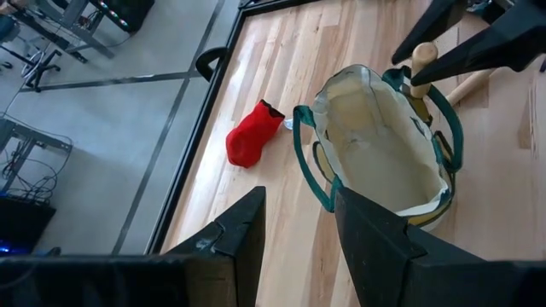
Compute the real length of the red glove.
about 13.0 cm

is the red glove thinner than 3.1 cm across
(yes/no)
no

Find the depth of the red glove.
about 51.4 cm

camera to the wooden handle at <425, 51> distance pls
about 20.0 cm

